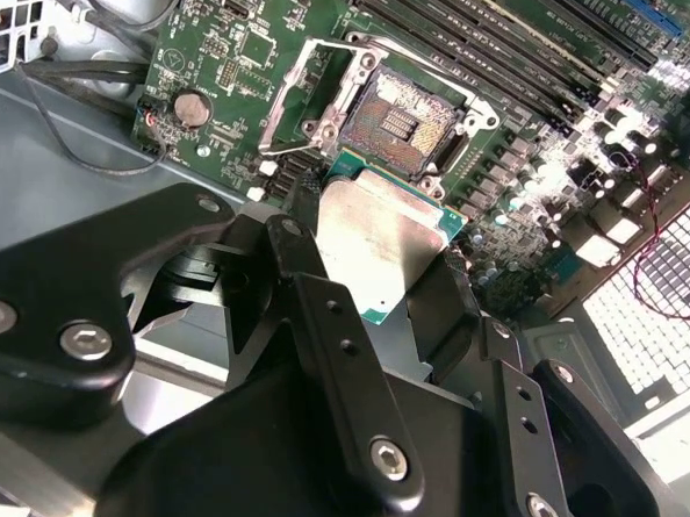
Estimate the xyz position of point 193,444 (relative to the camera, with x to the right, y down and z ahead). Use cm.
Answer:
(-2.0, 2.5, 6.1)

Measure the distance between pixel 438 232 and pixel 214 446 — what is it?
3.90 inches

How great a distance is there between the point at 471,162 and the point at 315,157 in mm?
98

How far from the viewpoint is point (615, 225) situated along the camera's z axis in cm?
28.5

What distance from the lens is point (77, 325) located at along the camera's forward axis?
63 mm

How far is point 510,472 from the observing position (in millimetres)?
73

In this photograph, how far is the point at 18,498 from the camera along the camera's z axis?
58mm

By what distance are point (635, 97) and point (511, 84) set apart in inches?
2.92

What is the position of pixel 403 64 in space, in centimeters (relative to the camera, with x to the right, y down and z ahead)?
(3.3, -10.9, 25.7)

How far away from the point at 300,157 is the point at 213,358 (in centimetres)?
14.5

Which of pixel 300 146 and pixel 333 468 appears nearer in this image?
pixel 333 468

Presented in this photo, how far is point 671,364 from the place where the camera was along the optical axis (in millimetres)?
237

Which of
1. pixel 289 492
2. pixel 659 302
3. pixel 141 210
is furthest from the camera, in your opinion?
pixel 659 302

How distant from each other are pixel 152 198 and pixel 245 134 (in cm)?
19.9

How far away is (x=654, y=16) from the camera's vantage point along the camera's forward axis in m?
0.232

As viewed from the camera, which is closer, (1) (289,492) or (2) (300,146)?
(1) (289,492)

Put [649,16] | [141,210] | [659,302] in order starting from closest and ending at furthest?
1. [141,210]
2. [649,16]
3. [659,302]

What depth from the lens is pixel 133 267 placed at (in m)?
0.079

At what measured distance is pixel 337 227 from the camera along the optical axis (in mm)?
142

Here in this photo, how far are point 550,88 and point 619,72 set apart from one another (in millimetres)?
38

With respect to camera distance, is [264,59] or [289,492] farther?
[264,59]

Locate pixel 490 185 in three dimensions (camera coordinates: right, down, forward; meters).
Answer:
(0.093, -0.047, 0.293)

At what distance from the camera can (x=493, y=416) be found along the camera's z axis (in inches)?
3.44
